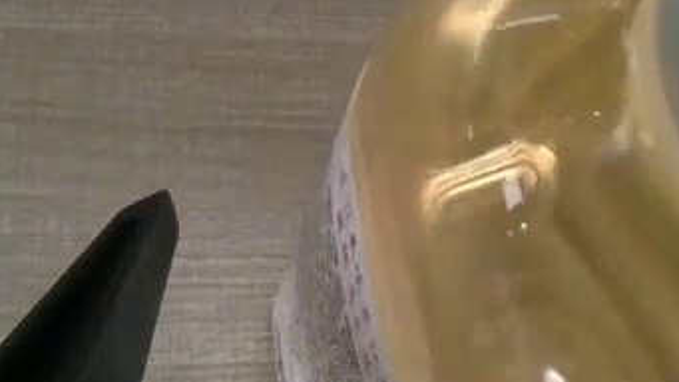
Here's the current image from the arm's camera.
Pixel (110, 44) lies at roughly 21.0 cm from the camera.
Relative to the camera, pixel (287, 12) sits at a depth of 22.7 cm.
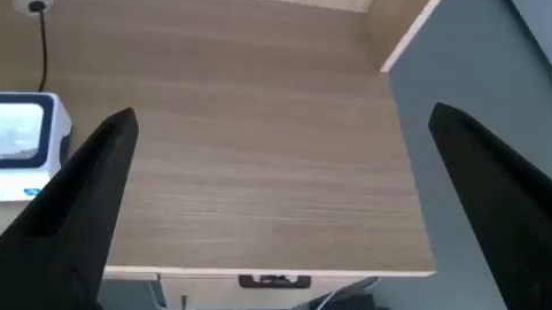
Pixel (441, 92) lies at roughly 176.3 cm from the camera.
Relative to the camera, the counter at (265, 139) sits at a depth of 53.3 cm.
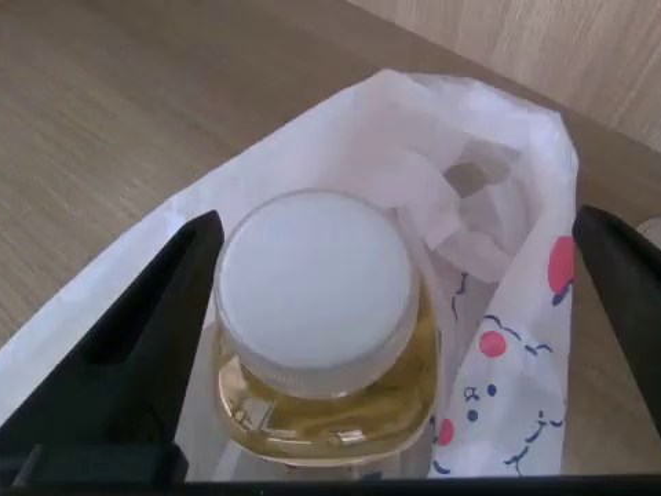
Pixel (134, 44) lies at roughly 41.9 cm from the camera.
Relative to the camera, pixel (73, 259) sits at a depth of 30.7 cm.
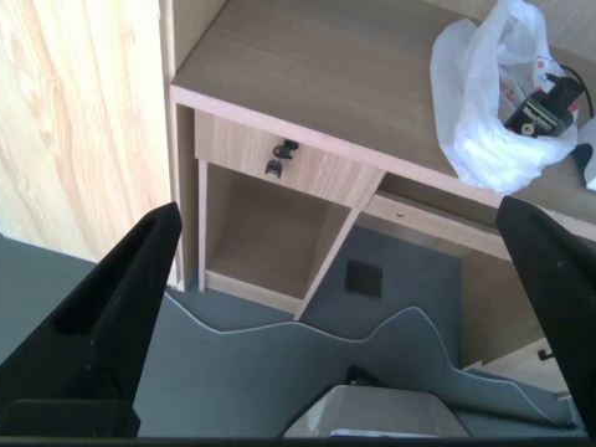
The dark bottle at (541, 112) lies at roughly 54.9 cm from the camera.
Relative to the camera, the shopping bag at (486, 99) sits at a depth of 53.0 cm.
